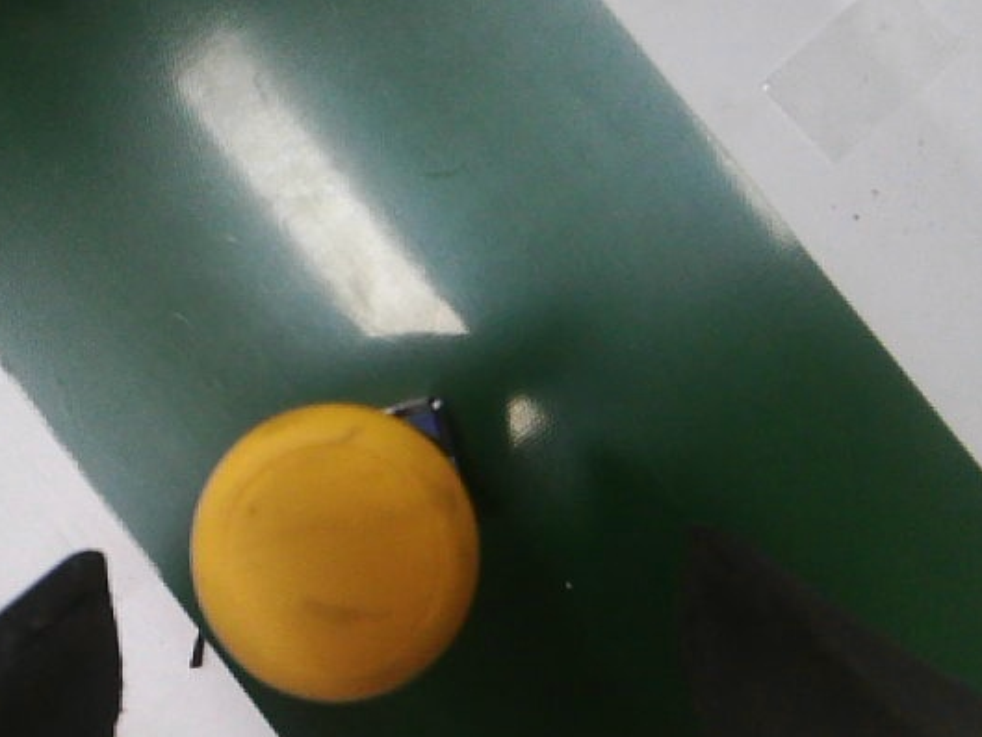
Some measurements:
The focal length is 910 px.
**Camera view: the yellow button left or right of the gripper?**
Left

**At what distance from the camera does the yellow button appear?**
About 11.9 cm

